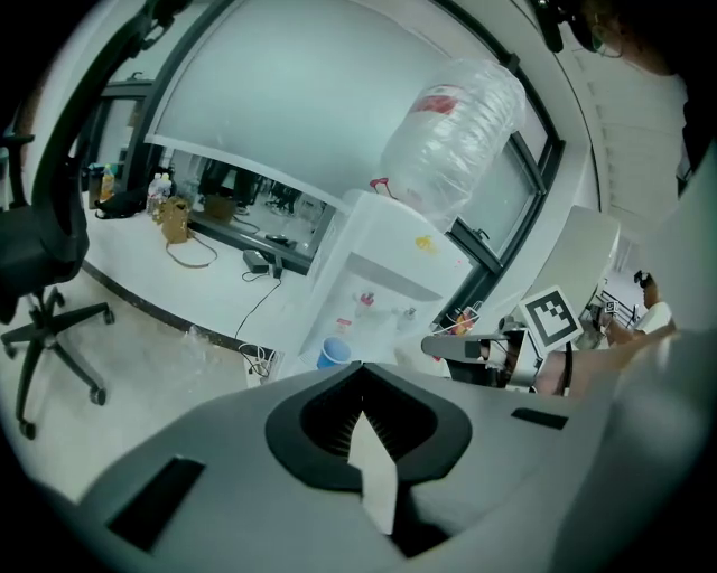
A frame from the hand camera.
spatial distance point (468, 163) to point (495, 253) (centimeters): 129.1
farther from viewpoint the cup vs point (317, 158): point (317, 158)
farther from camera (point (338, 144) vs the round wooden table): can't see any round wooden table
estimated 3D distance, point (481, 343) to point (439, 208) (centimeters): 27.9
